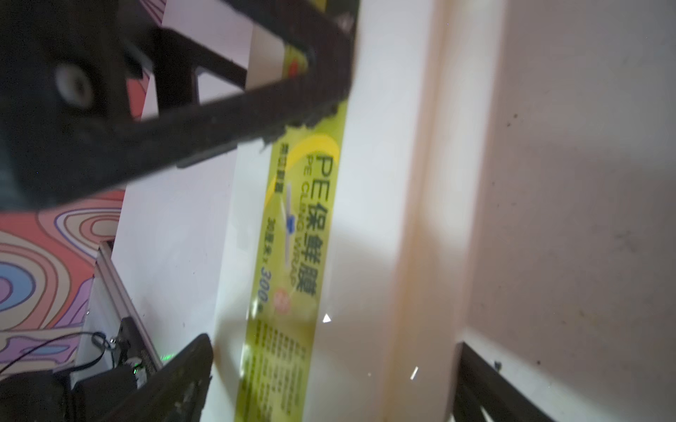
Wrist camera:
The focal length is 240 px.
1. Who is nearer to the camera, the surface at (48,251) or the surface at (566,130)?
The closer one is the surface at (566,130).
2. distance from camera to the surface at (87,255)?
About 18.9 in from the camera.
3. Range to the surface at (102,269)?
Estimated at 18.4 in.
